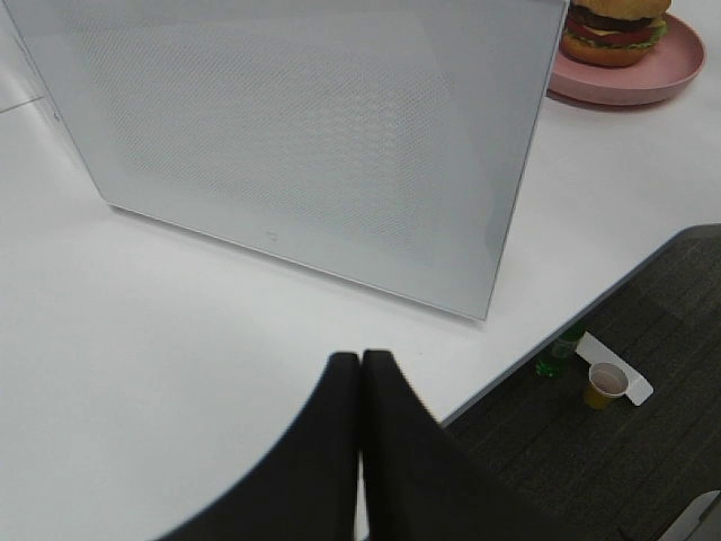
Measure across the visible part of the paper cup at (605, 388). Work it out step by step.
Physical size ≈ 9.5 cm
Opposite edges: (600, 409), (612, 364)
Size in the image = √((612 - 600)² + (409 - 364)²) = 47 px
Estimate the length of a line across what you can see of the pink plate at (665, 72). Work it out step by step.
Physical size ≈ 18.0 cm
Opposite edges: (559, 93), (702, 44)
Size in the image = √((702 - 559)² + (93 - 44)²) = 151 px
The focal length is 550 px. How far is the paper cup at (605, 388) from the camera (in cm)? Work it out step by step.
Distance = focal length × physical size / size in the image = 550 × 9.5 / 47 = 111.2 cm
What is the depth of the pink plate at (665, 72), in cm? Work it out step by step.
Distance = focal length × physical size / size in the image = 550 × 18.0 / 151 = 65.6 cm
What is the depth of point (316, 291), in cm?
44.9
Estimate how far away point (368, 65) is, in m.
0.277
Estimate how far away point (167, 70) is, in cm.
34.0
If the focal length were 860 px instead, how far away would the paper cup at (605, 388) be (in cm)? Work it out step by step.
Distance = focal length × physical size / size in the image = 860 × 9.5 / 47 = 173.8 cm
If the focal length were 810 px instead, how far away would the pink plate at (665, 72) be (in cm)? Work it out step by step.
Distance = focal length × physical size / size in the image = 810 × 18.0 / 151 = 96.6 cm
